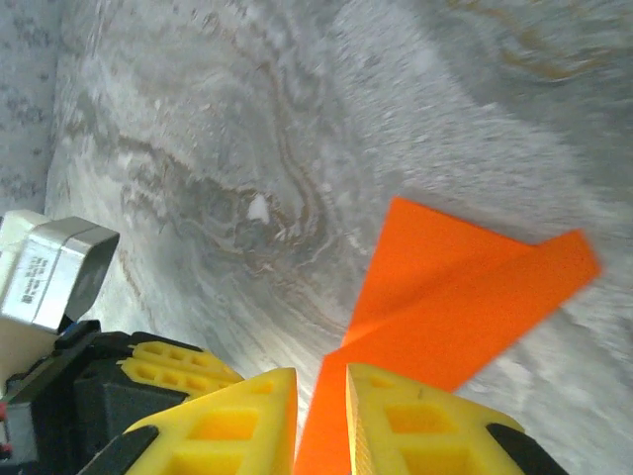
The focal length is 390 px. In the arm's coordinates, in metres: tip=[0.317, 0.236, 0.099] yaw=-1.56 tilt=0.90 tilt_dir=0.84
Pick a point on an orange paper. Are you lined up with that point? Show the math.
Orange paper: at (453, 289)
Spot straight below the gripper: (458, 342)
Gap right in the picture ≈ -0.002 m
Gap up in the picture ≈ 0.020 m
Picture right, in the arm's axes = (cos(yaw), sin(yaw)) = (cos(-1.56), sin(-1.56)) = (0.011, -1.000)
Picture up, in the arm's axes = (-sin(yaw), cos(yaw)) = (1.000, 0.011)
Move = gap right × picture right + gap up × picture up = -0.002 × (0.011, -1.000) + 0.020 × (1.000, 0.011) = (0.020, 0.002) m
New position = tip + move = (0.317, 0.236) + (0.020, 0.002) = (0.337, 0.238) m
Length of the move = √(0.020² + 0.002²) = 0.02010 m
Lined up (within 0.02 m)? 0.02010 ≥ 0.02, so no
